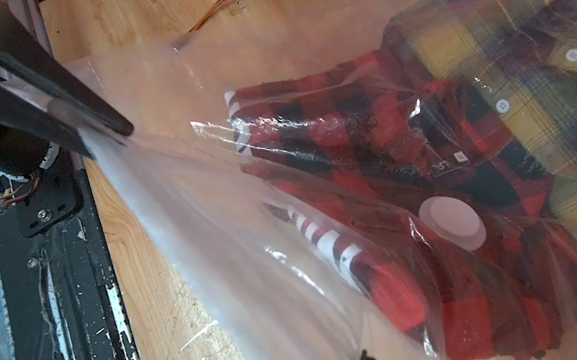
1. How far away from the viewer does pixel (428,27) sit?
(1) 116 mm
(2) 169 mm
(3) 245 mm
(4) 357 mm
(4) 357 mm
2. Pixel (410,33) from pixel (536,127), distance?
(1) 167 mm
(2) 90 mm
(1) 167 mm
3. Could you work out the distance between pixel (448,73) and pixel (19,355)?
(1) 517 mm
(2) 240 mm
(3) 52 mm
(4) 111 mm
(1) 517 mm
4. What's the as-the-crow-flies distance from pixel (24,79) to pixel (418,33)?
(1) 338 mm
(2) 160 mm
(1) 338 mm
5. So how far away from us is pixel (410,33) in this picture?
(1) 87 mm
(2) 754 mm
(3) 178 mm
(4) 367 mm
(4) 367 mm
